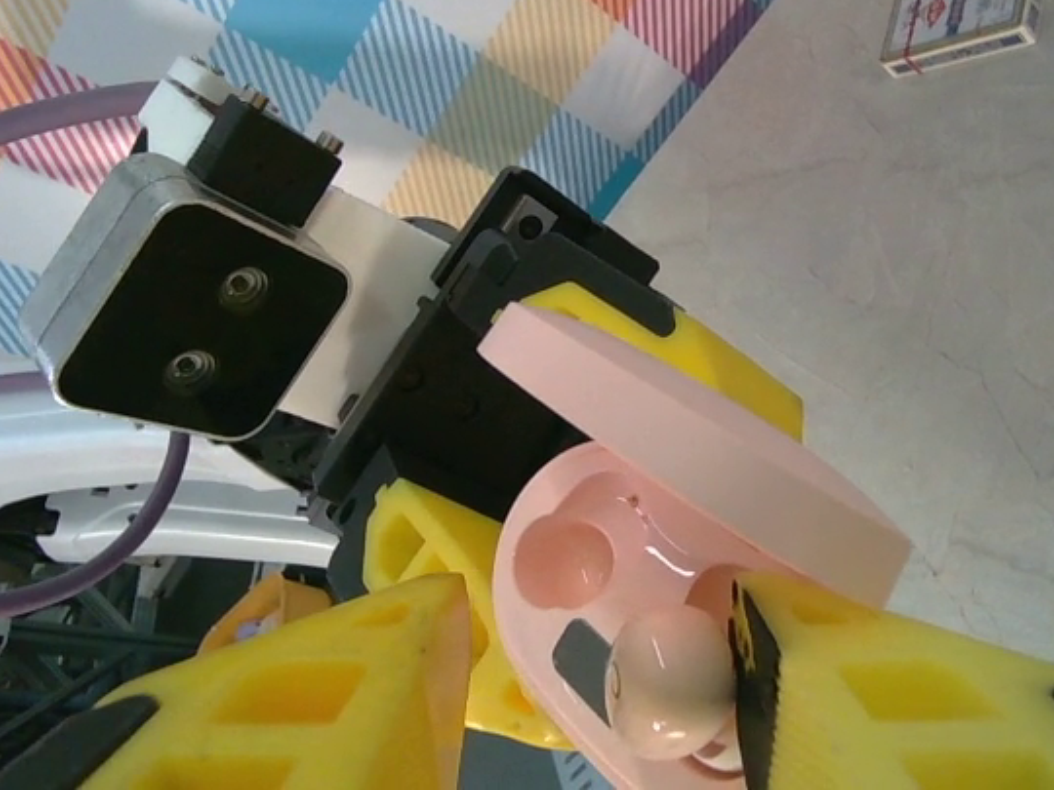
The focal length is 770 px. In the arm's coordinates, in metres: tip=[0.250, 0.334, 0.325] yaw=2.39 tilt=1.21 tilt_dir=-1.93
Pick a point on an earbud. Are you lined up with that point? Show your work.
Earbud: at (668, 673)
Spot straight below the gripper: (621, 618)
Error right in the image ≈ 0.007 m
Error up in the image ≈ -0.007 m
Image right, in the arm's axes = (cos(yaw), sin(yaw)) = (cos(2.39), sin(2.39)) = (-0.731, 0.683)
Image up, in the arm's axes = (-sin(yaw), cos(yaw)) = (-0.683, -0.731)
Move = error right × image right + error up × image up = 0.007 × (-0.731, 0.683) + (-0.007) × (-0.683, -0.731) = (0.000, 0.010) m
Goal = tip + move = (0.250, 0.334) + (0.000, 0.010) = (0.250, 0.344) m
Distance to move = √(0.000² + 0.010²) = 0.010 m
Lined up (within 0.02 m)? 0.010 < 0.02, so yes
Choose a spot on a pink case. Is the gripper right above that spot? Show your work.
Pink case: at (686, 492)
Spot straight below the gripper: (621, 618)
Error right in the image ≈ 0.024 m
Error up in the image ≈ 0.006 m
Image right, in the arm's axes = (cos(yaw), sin(yaw)) = (cos(2.39), sin(2.39)) = (-0.731, 0.683)
Image up, in the arm's axes = (-sin(yaw), cos(yaw)) = (-0.683, -0.731)
Move = error right × image right + error up × image up = 0.024 × (-0.731, 0.683) + 0.006 × (-0.683, -0.731) = (-0.022, 0.012) m
Goal = tip + move = (0.250, 0.334) + (-0.022, 0.012) = (0.228, 0.346) m
Distance to move = √((-0.022)² + 0.012²) = 0.025 m
Lined up (within 0.02 m)? 0.025 ≥ 0.02, so no
